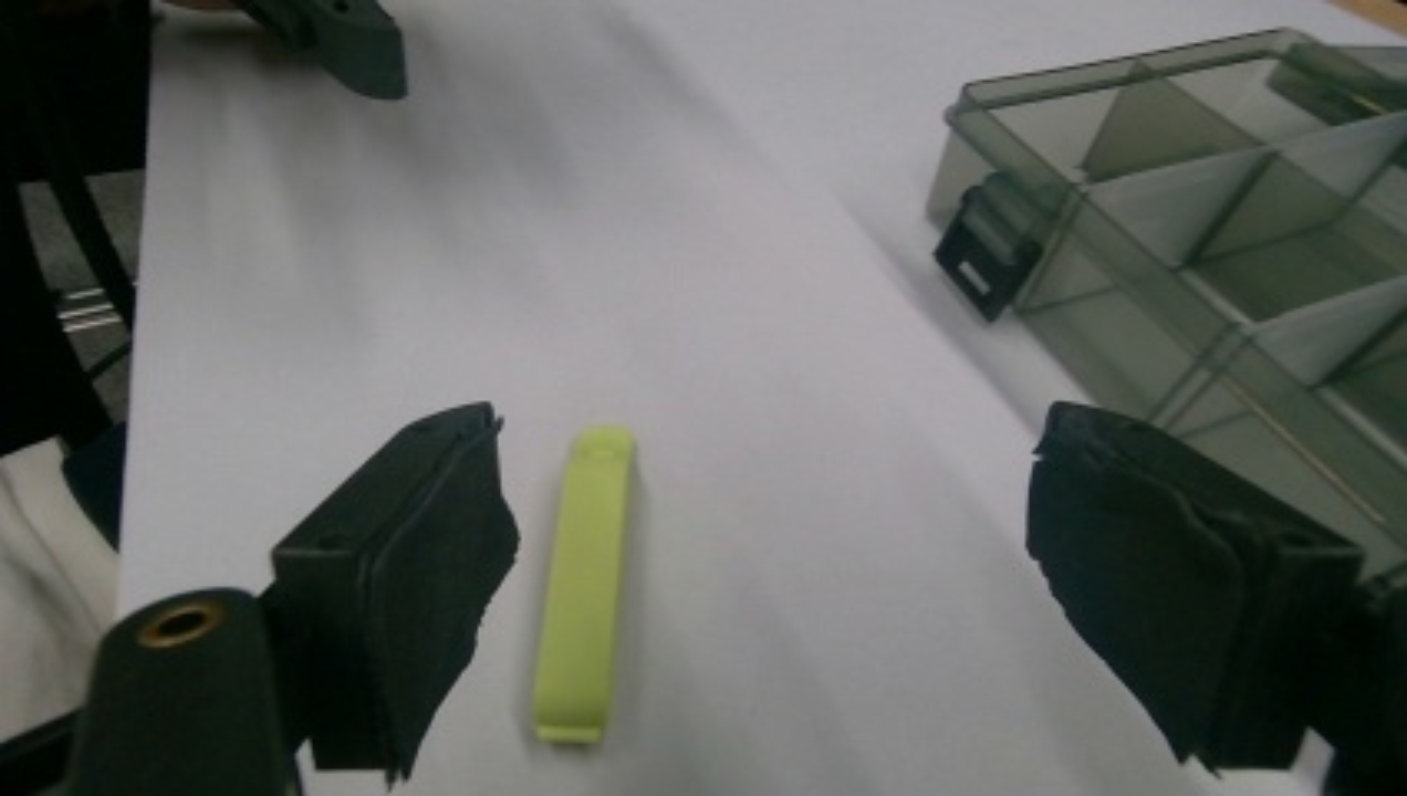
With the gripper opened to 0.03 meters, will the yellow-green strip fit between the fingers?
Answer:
yes
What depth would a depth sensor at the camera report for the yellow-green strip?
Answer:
0.125 meters
